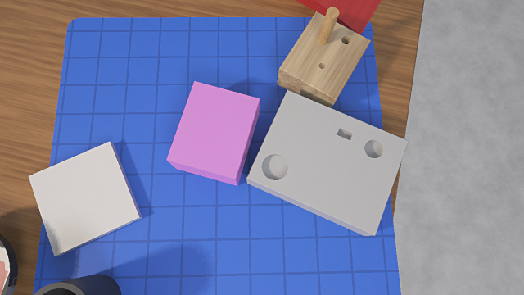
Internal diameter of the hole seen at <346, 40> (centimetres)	0.8 centimeters
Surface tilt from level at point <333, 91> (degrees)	0 degrees
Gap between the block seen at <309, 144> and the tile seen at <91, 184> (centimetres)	9.8 centimeters
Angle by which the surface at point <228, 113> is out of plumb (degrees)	90 degrees
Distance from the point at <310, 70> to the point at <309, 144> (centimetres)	6.8 centimeters
